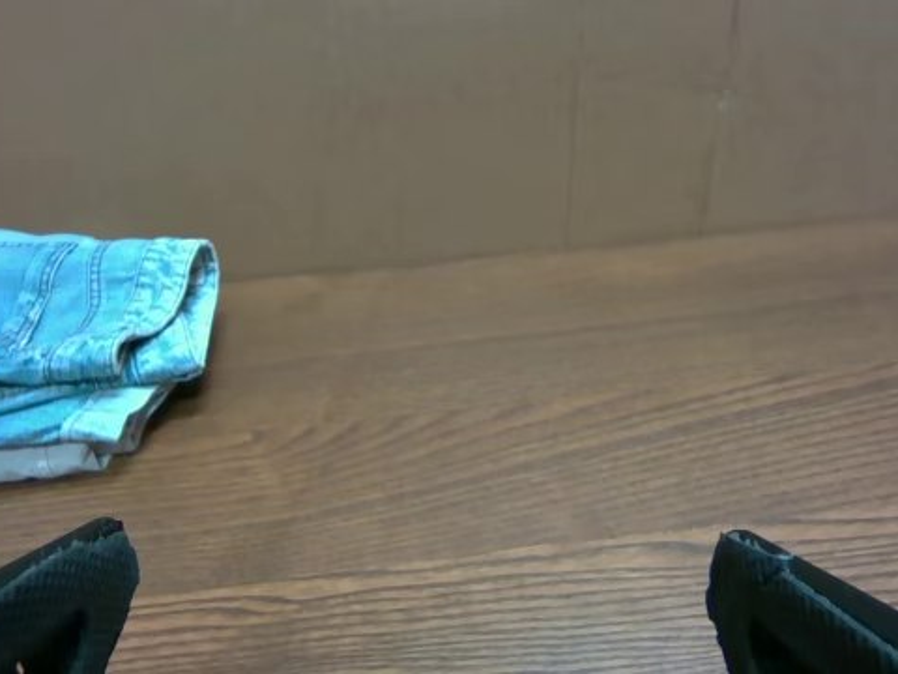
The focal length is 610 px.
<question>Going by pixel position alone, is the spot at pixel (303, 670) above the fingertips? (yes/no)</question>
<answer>no</answer>
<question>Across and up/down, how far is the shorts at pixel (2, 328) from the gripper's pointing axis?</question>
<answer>left by 28.9 cm; down by 10.3 cm</answer>
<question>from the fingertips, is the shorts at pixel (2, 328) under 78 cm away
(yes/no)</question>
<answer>yes</answer>
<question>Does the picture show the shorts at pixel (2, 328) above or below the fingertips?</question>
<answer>above</answer>
